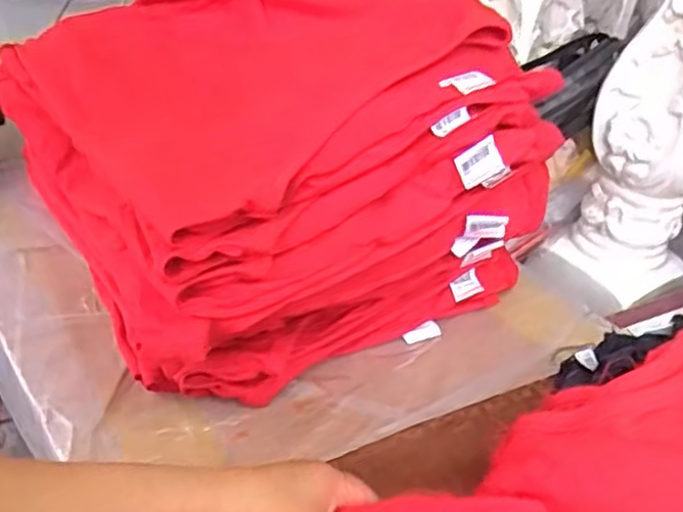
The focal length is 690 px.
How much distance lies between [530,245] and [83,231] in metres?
0.48

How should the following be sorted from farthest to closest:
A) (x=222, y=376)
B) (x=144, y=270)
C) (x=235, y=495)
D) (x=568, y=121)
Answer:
(x=568, y=121) > (x=222, y=376) > (x=144, y=270) > (x=235, y=495)

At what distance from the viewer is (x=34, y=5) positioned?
1.04 meters

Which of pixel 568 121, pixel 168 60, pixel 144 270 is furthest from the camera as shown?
pixel 568 121

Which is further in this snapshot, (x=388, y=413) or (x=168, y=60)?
(x=168, y=60)

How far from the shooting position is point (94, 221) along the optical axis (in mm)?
590

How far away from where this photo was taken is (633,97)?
2.285ft

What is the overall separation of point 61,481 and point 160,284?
0.15 meters

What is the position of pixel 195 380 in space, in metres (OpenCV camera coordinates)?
(-0.110, 0.094, 0.509)

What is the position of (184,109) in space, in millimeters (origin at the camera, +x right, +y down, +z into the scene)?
(-135, -125, 582)

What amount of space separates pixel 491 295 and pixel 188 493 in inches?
15.74

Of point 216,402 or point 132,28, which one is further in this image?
point 132,28

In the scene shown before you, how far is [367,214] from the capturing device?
0.51 m

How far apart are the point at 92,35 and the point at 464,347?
1.573ft

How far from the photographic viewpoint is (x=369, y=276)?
53.0cm

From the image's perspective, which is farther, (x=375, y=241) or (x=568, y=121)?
(x=568, y=121)

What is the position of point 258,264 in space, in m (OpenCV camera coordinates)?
(-0.057, 0.006, 0.469)

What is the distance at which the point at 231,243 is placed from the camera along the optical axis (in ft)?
1.50

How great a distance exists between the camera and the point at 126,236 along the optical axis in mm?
508

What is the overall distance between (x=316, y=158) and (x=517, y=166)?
17.0cm

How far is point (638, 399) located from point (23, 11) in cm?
103.7

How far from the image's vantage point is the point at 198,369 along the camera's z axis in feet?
1.65

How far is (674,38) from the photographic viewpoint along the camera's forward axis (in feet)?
2.17
